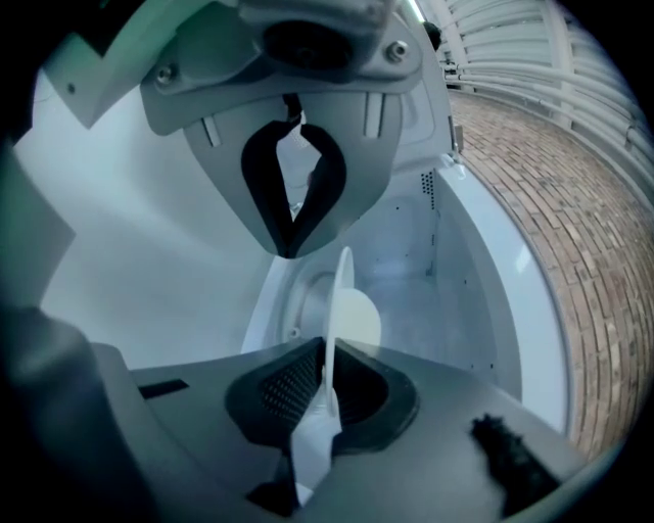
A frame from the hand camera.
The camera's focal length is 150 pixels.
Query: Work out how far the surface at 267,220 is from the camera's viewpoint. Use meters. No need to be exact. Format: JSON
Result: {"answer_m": 0.09}
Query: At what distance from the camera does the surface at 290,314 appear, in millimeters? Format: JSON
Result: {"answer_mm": 156}
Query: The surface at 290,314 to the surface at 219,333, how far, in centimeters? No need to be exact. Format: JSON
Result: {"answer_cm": 8}
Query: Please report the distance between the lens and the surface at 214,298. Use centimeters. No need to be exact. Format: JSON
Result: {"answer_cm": 13}
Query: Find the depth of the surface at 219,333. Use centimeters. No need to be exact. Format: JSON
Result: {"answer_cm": 13}
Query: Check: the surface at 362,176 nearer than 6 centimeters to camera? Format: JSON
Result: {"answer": false}
